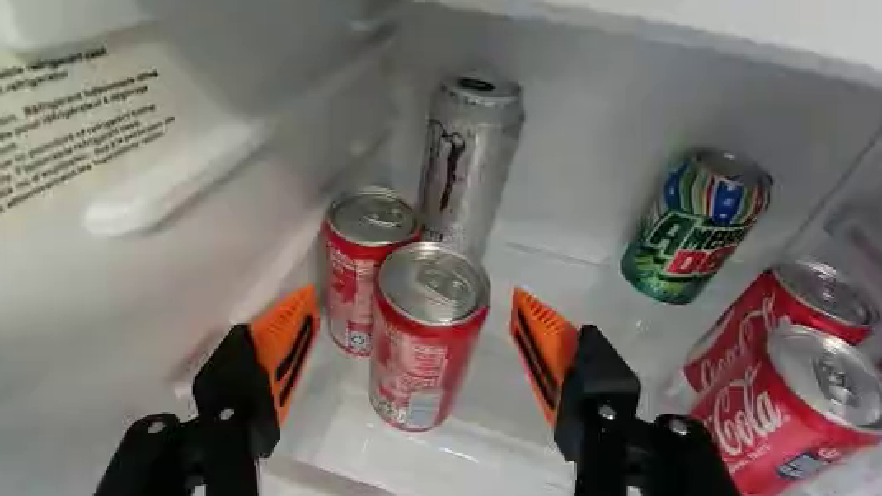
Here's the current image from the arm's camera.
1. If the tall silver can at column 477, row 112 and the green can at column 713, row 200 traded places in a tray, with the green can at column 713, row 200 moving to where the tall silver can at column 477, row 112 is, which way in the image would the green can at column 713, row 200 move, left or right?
left
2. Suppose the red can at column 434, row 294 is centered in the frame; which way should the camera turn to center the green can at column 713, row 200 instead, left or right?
right
